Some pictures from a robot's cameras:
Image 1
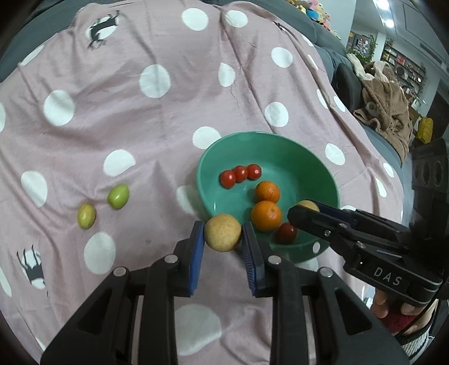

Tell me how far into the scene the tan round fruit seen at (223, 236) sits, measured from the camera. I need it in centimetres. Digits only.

10.3

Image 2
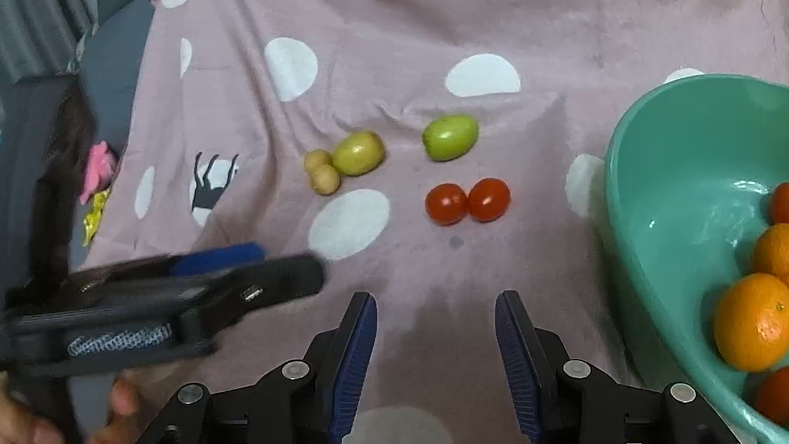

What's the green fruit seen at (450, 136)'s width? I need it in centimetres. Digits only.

4.7

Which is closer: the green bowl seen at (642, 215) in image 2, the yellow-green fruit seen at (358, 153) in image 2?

green bowl

